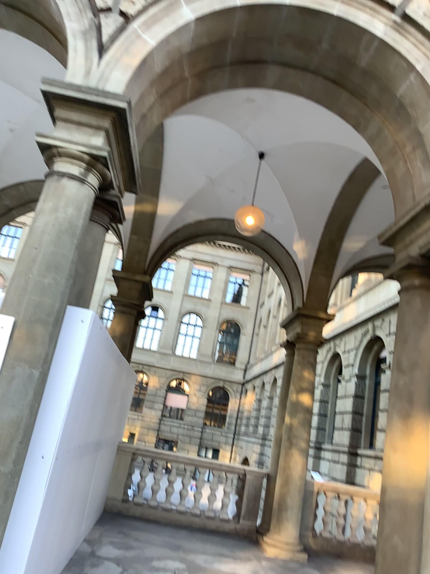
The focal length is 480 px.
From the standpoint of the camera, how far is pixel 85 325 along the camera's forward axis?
345 centimetres

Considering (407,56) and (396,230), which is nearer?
(407,56)

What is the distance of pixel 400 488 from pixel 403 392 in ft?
2.33

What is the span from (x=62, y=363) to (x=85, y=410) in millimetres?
940

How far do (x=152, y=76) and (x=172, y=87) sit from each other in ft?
1.64

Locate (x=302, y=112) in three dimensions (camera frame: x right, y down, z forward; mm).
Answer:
(915, -1751, 4945)

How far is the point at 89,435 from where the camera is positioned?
452cm

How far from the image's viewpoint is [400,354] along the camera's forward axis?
390cm

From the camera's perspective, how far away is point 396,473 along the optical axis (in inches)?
142

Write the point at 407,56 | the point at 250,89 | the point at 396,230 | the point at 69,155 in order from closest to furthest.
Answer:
the point at 69,155
the point at 407,56
the point at 396,230
the point at 250,89

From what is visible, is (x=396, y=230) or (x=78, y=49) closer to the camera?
(x=78, y=49)

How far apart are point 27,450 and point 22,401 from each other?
1.32ft

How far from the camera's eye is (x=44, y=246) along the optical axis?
10.2 ft

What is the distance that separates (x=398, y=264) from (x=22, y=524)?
3531mm

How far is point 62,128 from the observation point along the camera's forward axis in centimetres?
335

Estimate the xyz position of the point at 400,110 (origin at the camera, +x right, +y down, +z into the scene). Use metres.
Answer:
(1.63, -1.49, 4.14)

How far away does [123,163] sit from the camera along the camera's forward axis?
3797 mm

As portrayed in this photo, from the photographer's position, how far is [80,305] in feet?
12.3

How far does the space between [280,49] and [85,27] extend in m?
1.71

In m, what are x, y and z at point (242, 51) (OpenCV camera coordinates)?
(0.25, -2.05, 4.27)

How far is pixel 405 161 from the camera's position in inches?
171

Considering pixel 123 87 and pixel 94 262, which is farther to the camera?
pixel 94 262

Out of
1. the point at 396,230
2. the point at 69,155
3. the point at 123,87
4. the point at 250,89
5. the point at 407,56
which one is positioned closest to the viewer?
the point at 69,155
